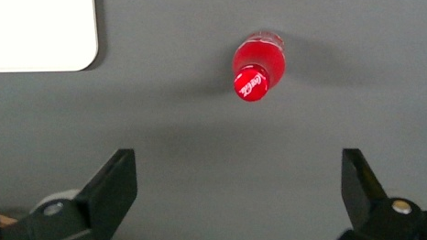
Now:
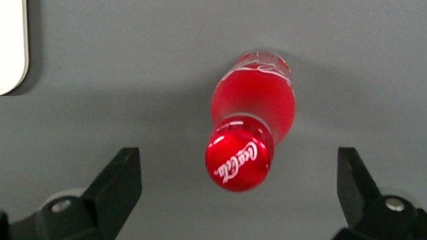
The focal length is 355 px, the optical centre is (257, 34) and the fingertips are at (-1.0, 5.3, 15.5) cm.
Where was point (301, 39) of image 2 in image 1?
[291, 21]
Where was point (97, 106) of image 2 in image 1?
[147, 75]
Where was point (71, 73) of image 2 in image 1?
[127, 52]
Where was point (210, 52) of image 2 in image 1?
[226, 33]
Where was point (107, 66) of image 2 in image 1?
[153, 46]
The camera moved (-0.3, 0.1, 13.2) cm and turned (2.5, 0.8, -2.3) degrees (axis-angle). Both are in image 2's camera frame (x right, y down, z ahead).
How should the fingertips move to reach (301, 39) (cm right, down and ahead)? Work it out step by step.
In image 1: (291, 21)
Lens distortion: small
With the camera's turn undone = (291, 21) rotated by (-2.5, -0.8, 2.3) degrees = (286, 38)
Shift in x = 286 - 301 = -15 px
Pixels from centre = 286 - 257 = 29 px
Depth = (focal length * move right - pixels from centre * move ahead) / shift = (355 * (-0.3) - 29 * 13.2) / (-15) = (-106.5 - 382.8) / (-15) = -489.3 / (-15) = 32.6 cm
Right of the camera = (x - centre x) * depth / focal length = (301 - 257) * 32.6 / 355 = 4.0 cm
Down from the camera = (y - centre y) * depth / focal length = (39 - 34) * 32.6 / 355 = 0.5 cm
From the fingertips = (right, down, depth) - fingertips = (4.0, 0.5, 32.6) - (-1.0, 5.3, 15.5) = (5.0, -4.8, 17.1) cm
Between the fingers? no
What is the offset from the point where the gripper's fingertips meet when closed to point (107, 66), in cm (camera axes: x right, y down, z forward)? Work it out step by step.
In image 1: (153, 46)
Lens distortion: small
With the camera's turn undone = (153, 46) rotated by (-2.5, -0.8, 2.3) degrees = (147, 57)
Shift in x = 147 - 107 = 40 px
Pixels from centre = 147 - 257 = -110 px
Depth = (focal length * move right - pixels from centre * move ahead) / shift = (355 * (-0.3) - (-110) * 13.2) / 40 = (-106.5 - (-1452)) / 40 = 1345.5 / 40 = 33.6 cm
Right of the camera = (x - centre x) * depth / focal length = (107 - 257) * 33.6 / 355 = -14.2 cm
Down from the camera = (y - centre y) * depth / focal length = (66 - 34) * 33.6 / 355 = 3.0 cm
From the fingertips = (right, down, depth) - fingertips = (-14.2, 3.0, 33.6) - (-1.0, 5.3, 15.5) = (-13.2, -2.3, 18.1) cm
Between the fingers? no
